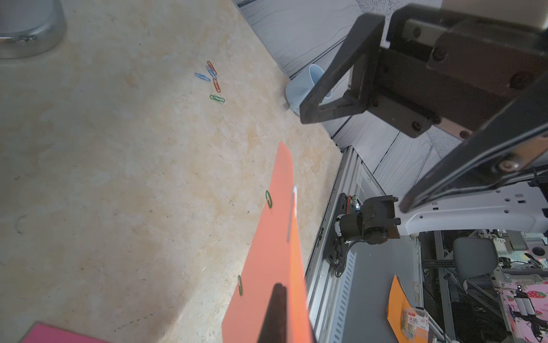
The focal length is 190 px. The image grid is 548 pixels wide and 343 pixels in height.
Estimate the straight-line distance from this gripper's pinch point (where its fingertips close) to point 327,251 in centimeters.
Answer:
37.1

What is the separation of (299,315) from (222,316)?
0.837 feet

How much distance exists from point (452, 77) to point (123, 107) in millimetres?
350

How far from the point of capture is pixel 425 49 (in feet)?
0.406

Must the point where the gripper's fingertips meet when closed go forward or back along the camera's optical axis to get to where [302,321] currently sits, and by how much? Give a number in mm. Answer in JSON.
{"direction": "back", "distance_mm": 27}

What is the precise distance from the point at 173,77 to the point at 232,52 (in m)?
0.168

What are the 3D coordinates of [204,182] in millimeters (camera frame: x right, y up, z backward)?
(-122, -2, -306)

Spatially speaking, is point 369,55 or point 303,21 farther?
point 303,21

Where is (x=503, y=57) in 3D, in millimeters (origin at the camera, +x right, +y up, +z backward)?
(106, 56, -91)

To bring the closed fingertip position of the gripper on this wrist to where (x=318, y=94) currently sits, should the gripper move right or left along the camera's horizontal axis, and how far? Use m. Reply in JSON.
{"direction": "right", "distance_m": 0.024}

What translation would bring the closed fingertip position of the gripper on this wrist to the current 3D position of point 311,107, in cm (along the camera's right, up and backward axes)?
(2.0, 9.7, -3.2)

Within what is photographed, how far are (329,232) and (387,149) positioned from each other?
0.400 metres

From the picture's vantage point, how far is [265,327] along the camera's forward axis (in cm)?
6.6

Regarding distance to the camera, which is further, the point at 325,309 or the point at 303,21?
the point at 303,21

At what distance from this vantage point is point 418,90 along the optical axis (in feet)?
0.450

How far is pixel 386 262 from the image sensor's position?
0.629 meters

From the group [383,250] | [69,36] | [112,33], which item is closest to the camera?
[69,36]

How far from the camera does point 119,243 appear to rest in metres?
0.220

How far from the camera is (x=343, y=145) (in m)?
0.714

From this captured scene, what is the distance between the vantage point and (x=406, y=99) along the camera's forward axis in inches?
5.75

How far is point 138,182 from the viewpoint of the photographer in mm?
249

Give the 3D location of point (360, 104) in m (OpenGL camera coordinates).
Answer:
(0.068, 0.061, -0.162)

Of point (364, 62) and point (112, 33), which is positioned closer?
point (364, 62)

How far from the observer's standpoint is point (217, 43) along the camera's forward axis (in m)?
0.407

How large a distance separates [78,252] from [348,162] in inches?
24.76

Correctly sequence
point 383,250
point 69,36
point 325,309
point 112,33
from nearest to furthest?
point 69,36
point 112,33
point 325,309
point 383,250

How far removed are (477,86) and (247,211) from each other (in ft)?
1.011
